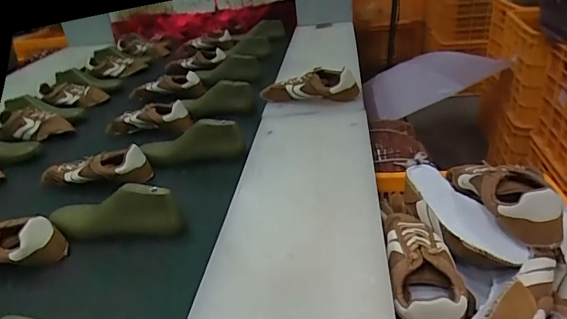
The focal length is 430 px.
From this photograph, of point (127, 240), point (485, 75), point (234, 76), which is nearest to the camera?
point (127, 240)

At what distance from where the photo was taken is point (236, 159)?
3.025ft

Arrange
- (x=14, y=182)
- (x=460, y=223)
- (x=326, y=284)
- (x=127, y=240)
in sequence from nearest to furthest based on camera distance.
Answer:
(x=326, y=284) < (x=460, y=223) < (x=127, y=240) < (x=14, y=182)

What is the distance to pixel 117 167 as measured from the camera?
2.836 ft

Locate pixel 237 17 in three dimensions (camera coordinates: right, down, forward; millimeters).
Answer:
(-217, -671, 2023)

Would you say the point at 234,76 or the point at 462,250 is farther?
the point at 234,76

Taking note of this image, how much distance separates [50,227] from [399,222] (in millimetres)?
567

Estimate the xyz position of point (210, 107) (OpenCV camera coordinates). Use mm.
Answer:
(-199, -142, 1172)

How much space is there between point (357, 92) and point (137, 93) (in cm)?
69.9

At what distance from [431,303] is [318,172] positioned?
1.213 ft

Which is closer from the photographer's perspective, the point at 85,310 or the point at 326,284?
the point at 326,284

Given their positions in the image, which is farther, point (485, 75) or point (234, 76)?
point (485, 75)

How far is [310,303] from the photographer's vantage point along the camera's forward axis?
1.625ft

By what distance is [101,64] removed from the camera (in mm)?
1629

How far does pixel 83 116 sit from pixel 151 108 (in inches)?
12.39

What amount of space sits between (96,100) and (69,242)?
748 mm

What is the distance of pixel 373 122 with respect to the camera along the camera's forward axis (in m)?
1.28

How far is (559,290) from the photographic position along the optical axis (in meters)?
0.61

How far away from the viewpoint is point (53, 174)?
0.91m

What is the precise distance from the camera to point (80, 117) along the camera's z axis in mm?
1271

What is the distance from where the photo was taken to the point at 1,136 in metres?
1.18

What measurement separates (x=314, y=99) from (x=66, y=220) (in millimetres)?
587

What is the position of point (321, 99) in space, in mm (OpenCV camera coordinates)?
(91, -142, 1026)
